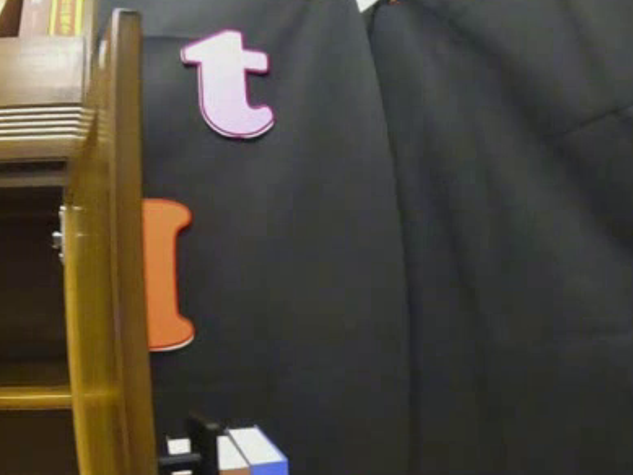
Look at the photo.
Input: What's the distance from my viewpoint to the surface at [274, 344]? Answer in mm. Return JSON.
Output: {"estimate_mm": 968}
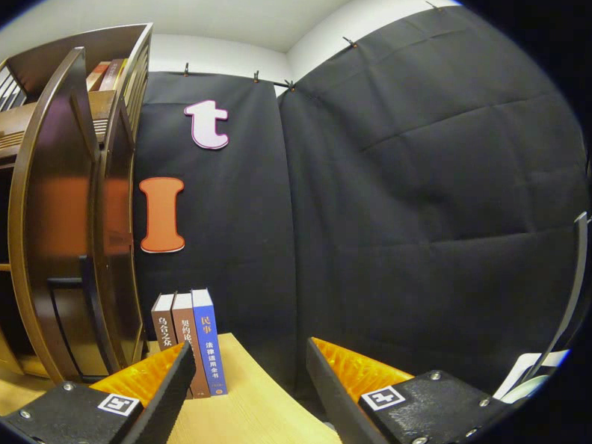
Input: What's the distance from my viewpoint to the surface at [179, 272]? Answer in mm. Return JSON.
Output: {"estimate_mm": 776}
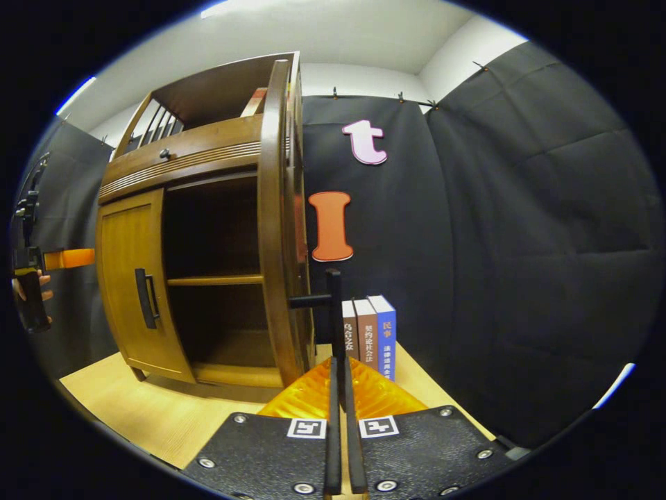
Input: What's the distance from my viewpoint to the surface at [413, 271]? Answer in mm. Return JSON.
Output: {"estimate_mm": 876}
